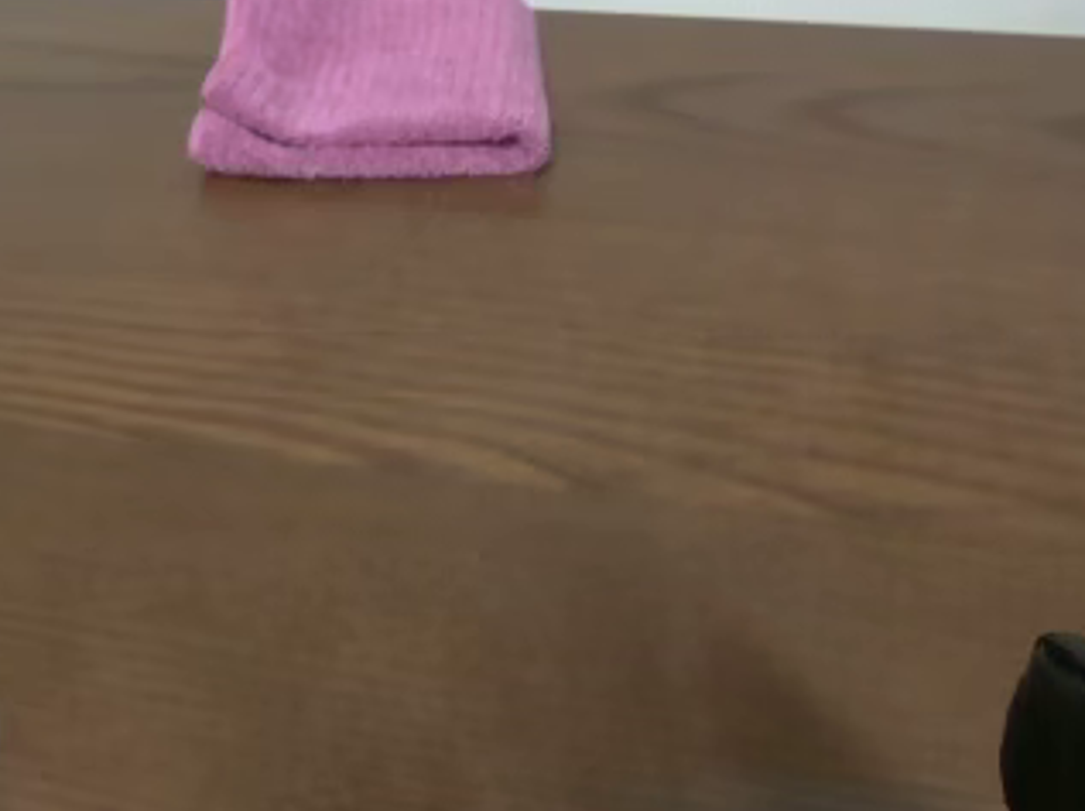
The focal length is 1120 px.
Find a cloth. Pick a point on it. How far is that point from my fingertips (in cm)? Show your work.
Where the fingertips would meet: at (475, 681), depth ≈ 9.5 cm
Cloth: at (378, 70), depth ≈ 48.5 cm
Forward = object depth - fingertip depth = 48.5 - 9.5 = 39.0 cm
Right of the fingertips ≈ -4.6 cm
Down from the fingertips ≈ -12.9 cm
Straight-line distance = √(forward² + right² + down²) = √(39.0² + (-4.6)² + (-12.9)²) = 41.3 cm
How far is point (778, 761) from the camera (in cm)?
25.7
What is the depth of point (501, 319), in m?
0.39
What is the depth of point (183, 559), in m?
0.31
